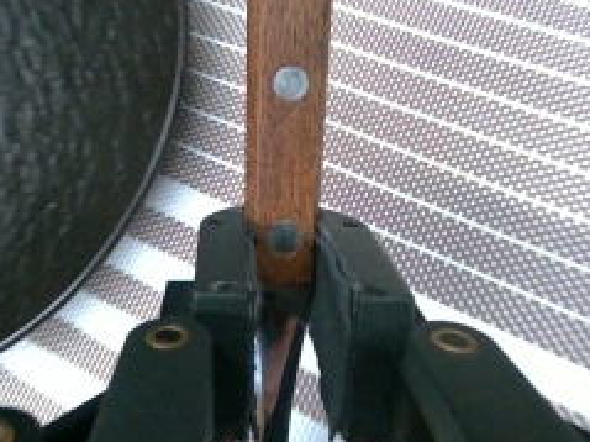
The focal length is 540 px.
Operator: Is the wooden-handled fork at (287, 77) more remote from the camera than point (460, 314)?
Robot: No.
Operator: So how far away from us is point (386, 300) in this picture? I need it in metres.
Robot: 0.073
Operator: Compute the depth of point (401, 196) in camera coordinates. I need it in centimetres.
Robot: 16.7
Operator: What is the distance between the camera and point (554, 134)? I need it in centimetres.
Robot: 16.6
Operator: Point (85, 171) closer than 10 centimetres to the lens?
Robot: No.
